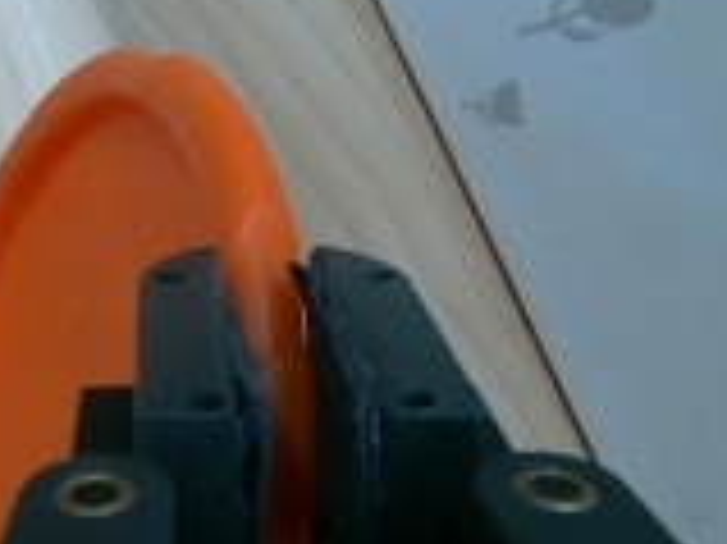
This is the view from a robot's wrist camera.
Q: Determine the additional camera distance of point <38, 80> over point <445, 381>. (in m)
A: 0.162 m
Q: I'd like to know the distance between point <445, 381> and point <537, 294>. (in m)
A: 0.186 m
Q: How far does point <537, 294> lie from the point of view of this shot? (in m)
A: 0.269 m
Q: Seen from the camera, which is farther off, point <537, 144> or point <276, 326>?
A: point <537, 144>
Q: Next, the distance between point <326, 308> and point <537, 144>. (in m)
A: 0.162 m
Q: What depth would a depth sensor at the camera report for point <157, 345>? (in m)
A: 0.090 m
